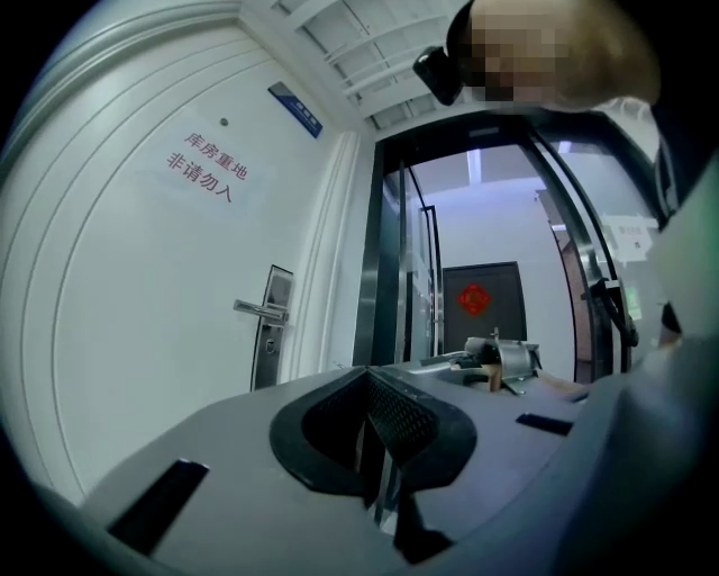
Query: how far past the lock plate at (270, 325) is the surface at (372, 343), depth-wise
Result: The surface at (372, 343) is 9.8 inches farther back.
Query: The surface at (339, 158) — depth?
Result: Somewhere near 26.0 inches.
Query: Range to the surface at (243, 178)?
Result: The surface at (243, 178) sits about 13.3 inches away.
